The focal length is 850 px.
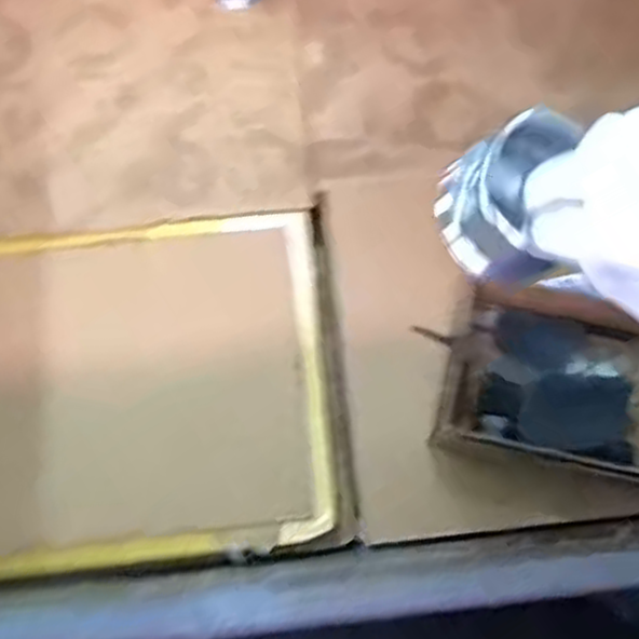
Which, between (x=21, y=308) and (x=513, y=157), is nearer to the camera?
(x=513, y=157)

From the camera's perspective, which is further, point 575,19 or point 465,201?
point 575,19

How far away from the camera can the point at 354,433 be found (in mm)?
827

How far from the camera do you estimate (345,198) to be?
856 mm

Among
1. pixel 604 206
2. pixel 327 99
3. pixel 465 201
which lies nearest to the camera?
pixel 604 206

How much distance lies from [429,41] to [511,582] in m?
0.617

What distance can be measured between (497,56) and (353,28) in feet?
0.511

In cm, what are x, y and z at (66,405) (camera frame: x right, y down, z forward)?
(-24.0, 8.0, 81.4)

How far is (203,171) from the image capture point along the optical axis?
2.836 ft

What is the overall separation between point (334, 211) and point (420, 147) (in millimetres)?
109

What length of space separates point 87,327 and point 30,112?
25.0cm

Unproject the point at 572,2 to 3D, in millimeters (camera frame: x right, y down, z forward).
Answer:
(264, -329, 856)

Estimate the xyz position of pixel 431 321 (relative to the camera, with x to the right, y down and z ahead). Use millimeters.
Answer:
(111, 1, 847)

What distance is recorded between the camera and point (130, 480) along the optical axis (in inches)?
32.26

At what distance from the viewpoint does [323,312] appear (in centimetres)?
84.2

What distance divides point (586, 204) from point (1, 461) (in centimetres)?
60.5

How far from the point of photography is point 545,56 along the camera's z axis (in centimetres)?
86.3

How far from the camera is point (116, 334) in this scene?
83.6cm

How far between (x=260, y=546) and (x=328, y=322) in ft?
0.713

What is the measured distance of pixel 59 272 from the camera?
0.822m

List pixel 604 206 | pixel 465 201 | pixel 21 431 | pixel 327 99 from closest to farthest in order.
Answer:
pixel 604 206 → pixel 465 201 → pixel 21 431 → pixel 327 99

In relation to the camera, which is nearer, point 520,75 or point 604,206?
point 604,206

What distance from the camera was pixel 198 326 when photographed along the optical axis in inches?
33.54
